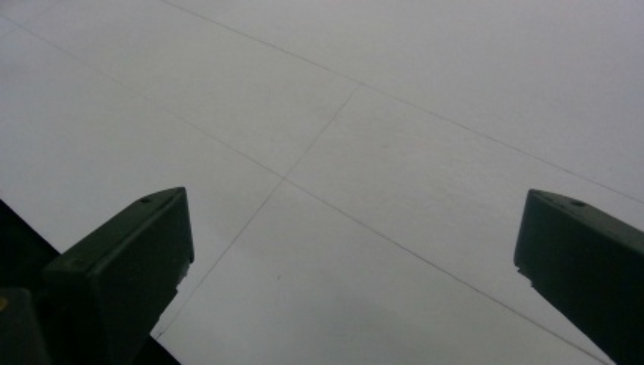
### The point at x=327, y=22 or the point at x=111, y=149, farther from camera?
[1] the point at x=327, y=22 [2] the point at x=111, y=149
1

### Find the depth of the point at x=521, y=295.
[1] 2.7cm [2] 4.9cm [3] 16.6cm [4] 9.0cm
3

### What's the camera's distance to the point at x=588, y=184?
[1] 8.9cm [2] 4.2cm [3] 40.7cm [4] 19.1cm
4

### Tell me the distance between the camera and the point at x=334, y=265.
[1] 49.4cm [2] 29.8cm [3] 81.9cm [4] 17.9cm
4

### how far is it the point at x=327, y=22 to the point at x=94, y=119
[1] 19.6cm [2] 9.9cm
1

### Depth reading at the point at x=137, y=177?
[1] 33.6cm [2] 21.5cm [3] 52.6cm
2

